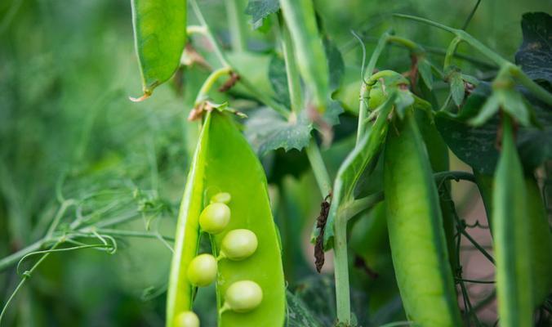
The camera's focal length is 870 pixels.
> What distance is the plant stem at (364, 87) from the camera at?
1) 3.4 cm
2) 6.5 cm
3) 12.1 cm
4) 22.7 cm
4) 22.7 cm
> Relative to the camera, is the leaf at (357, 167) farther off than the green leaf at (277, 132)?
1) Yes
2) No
2) No
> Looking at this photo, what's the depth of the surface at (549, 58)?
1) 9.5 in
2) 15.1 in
1) 9.5 in
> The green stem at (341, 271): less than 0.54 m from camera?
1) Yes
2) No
1) Yes
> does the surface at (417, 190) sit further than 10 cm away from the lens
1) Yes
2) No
1) Yes
